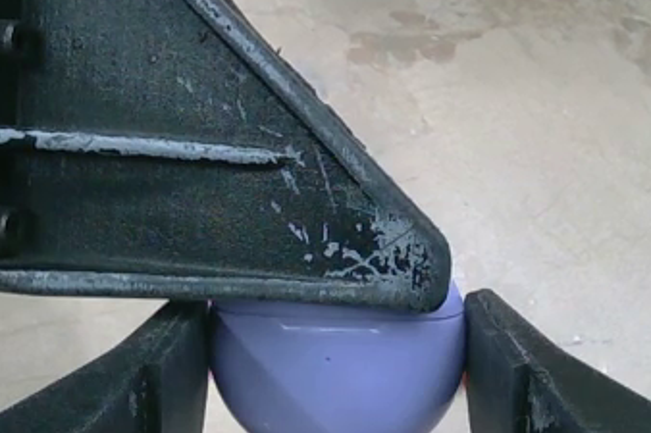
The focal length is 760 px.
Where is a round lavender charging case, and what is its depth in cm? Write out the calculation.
Pixel: (334, 385)
Endpoints: (219, 390), (461, 372)
Size in pixels = sqrt((461 - 219)^2 + (390 - 372)^2) = 243 px
Real size: about 4.4 cm
Distance from the camera = focal length * real size / size in pixels = 760 * 4.4 / 243 = 13.8 cm
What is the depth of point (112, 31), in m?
0.12
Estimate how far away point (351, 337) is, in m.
0.13
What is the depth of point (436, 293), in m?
0.12
